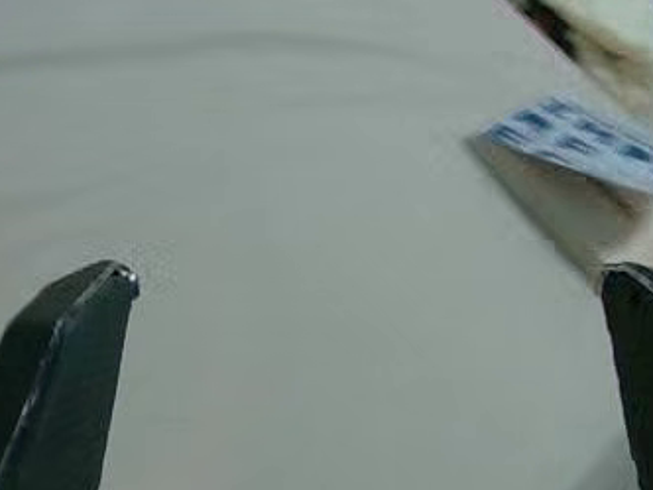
Q1. Is the surface at (246, 445) less than 10 cm away from where the picture was taken? Return a boolean.
A1. false

Q2. Farther one, the surface at (632, 26) or the surface at (223, 142)? Answer in a sentence.
A2. Between the surface at (223, 142) and the surface at (632, 26), the one that lies farther from the camera is the surface at (632, 26).

Q3. The surface at (83, 400) to the surface at (246, 445), how far? Answer in a sentence.
A3. The distance of the surface at (83, 400) from the surface at (246, 445) is about 26.0 cm.

Q4. Of the surface at (83, 400) and the surface at (213, 223), which lies nearer to the camera? Answer in a sentence.
A4. Comparing the surface at (83, 400) and the surface at (213, 223), the smaller distance from the camera belongs to the surface at (83, 400).

Q5. camera to the surface at (219, 201) distance pls
Answer in a sentence.
A5. In this image, the depth of the surface at (219, 201) is roughly 42.9 cm.

Q6. Where along the depth axis is the surface at (44, 463), counting from the camera? Answer in a sentence.
A6. In camera coordinates, the surface at (44, 463) has a depth of 7.7 cm.

